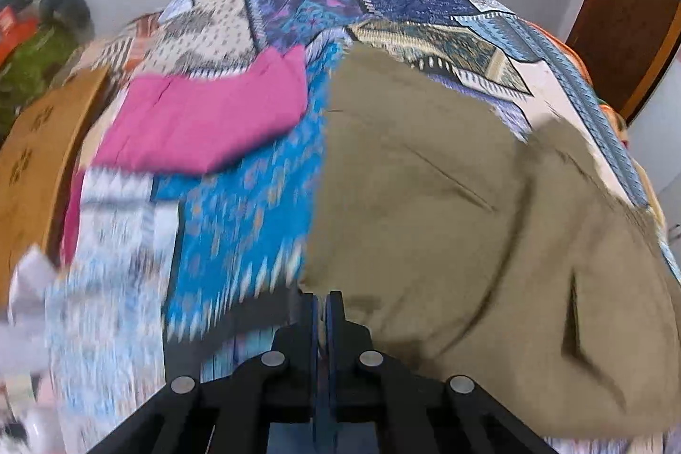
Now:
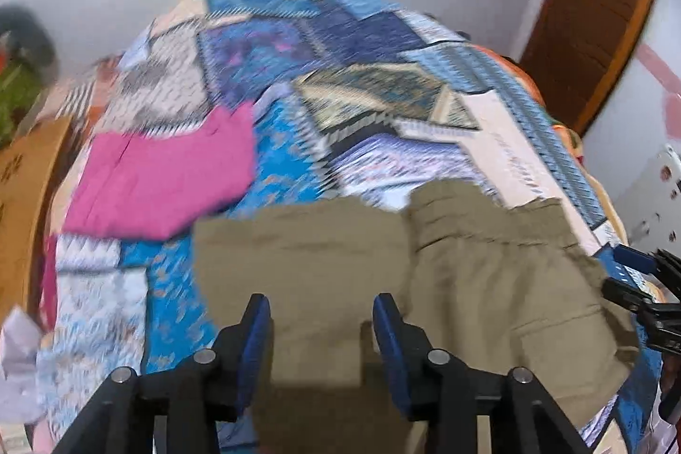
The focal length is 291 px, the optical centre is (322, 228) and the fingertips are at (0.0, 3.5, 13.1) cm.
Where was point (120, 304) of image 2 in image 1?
[147, 240]
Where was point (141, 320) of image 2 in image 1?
[168, 256]
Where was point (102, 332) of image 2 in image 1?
[123, 269]
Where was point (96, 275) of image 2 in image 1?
[123, 208]
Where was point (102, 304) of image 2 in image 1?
[127, 239]
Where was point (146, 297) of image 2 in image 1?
[177, 233]
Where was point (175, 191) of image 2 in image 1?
[218, 125]
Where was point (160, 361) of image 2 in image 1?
[186, 301]
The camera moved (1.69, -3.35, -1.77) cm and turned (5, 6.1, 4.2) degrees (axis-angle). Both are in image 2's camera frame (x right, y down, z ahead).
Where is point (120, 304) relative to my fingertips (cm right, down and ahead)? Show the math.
In image 1: (147, 240)
Lens distortion: too large to triangulate
Depth by eye ≈ 23.1 cm
Right of the camera ≈ -20.1 cm
Down from the camera ≈ 7.6 cm
Offset = (right, down, depth) − fingertips = (-20.1, 7.6, 23.1) − (0.0, 3.5, 13.1) = (-20.1, 4.1, 10.0) cm
Between the fingers? no
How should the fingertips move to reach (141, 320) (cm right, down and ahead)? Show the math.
In image 1: (168, 256)
Lens distortion: too large to triangulate
Depth by eye ≈ 23.0 cm
Right of the camera ≈ -17.4 cm
Down from the camera ≈ 8.8 cm
Offset = (right, down, depth) − fingertips = (-17.4, 8.8, 23.0) − (0.0, 3.5, 13.1) = (-17.4, 5.3, 9.9) cm
Between the fingers? no
